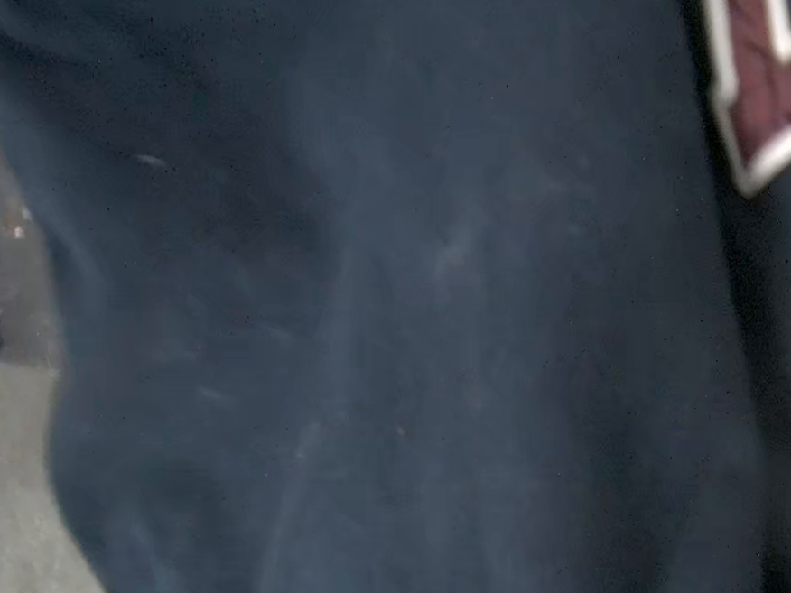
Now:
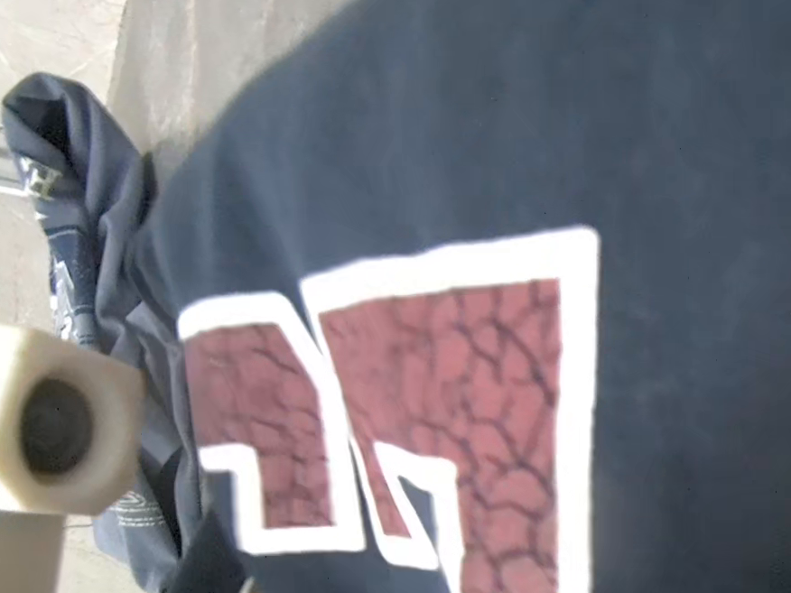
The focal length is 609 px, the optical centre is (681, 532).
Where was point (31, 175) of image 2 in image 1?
out of view
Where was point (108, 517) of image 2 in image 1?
out of view
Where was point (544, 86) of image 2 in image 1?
out of view
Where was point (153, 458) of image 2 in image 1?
out of view
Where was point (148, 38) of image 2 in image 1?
out of view
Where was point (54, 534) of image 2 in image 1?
out of view
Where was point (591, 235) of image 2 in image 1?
out of view
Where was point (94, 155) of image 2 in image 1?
out of view
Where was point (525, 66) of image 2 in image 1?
out of view
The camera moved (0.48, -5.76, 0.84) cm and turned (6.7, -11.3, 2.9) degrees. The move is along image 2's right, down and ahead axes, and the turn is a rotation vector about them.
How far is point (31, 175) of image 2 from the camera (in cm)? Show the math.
In image 1: out of view, so can't triangulate
Depth ≈ 31.0 cm
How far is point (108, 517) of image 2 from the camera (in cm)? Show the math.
In image 1: out of view, so can't triangulate
Depth ≈ 37.1 cm
